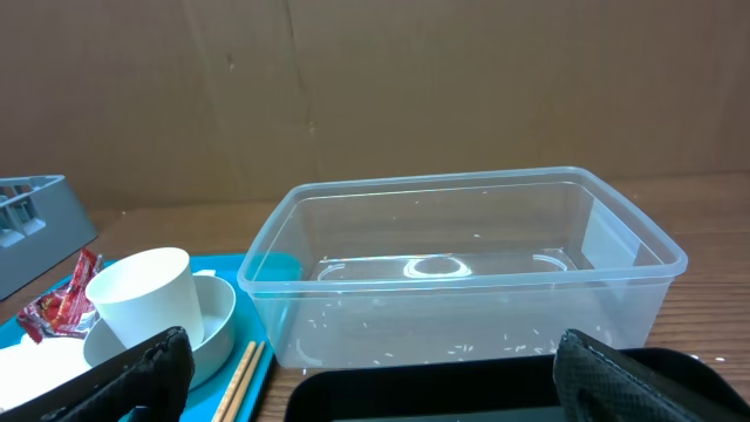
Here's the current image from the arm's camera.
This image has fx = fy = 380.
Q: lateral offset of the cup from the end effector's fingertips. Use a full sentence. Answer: Seen from the wrist camera, the cup is offset from the fingertips by 0.173 meters left.
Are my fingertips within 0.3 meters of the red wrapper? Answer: no
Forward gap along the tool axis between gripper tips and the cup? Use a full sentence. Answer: Looking down the gripper's axis, the fingertips are behind the cup by 0.158 meters.
